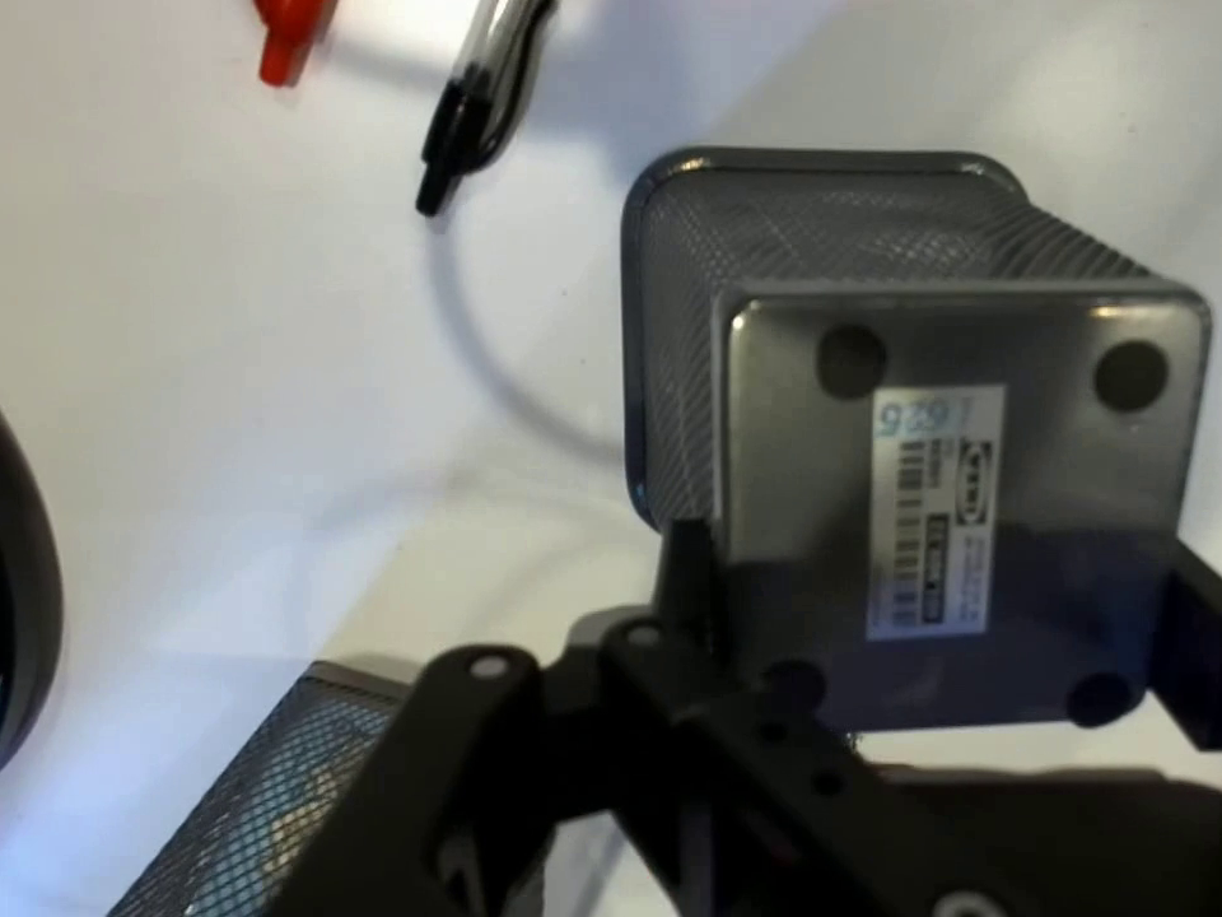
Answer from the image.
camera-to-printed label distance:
132 mm
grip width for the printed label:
18 mm
